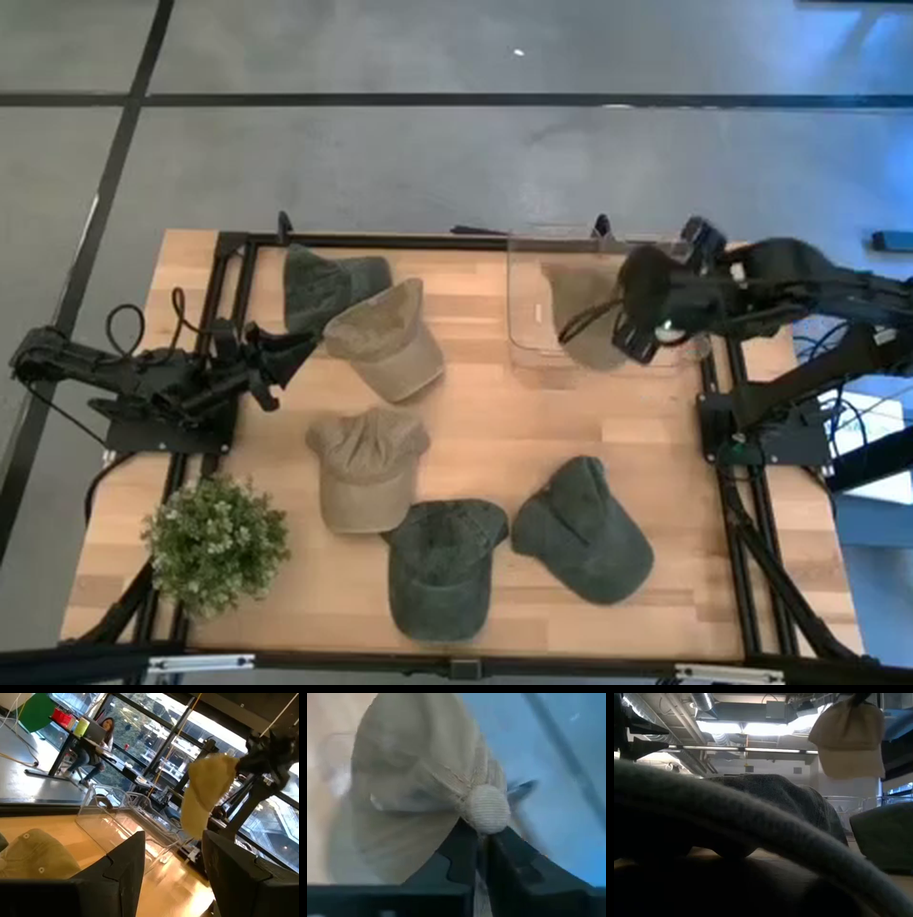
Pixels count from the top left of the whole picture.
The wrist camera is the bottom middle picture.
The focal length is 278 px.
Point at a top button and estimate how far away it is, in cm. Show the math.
Position in the image: (486, 810)
Opposite edges: (488, 785), (488, 833)
Span in pixels = 833 - 785 = 48 px
True span ~ 1.6 cm
Depth = focal length * true span / span in pixels = 278 * 1.6 / 48 = 9.3 cm
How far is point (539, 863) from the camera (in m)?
0.069
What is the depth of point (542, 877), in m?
0.063
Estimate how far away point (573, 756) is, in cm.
198.5
